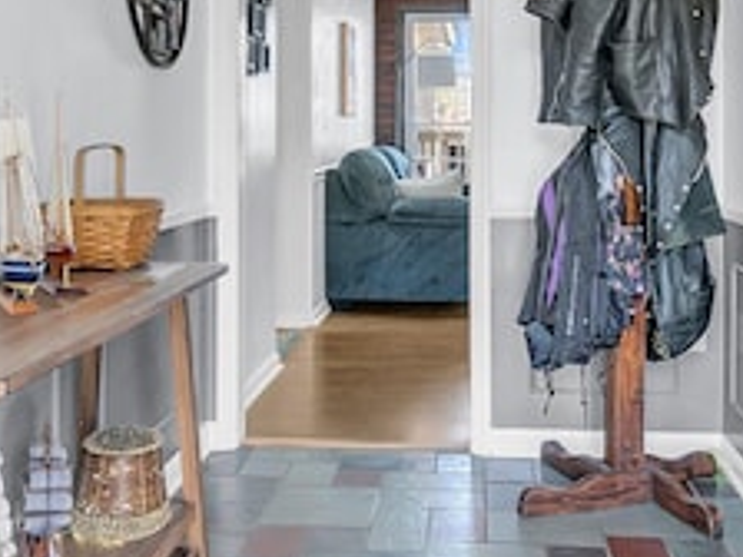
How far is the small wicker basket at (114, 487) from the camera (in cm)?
195.5
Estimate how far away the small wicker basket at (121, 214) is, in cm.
208.4
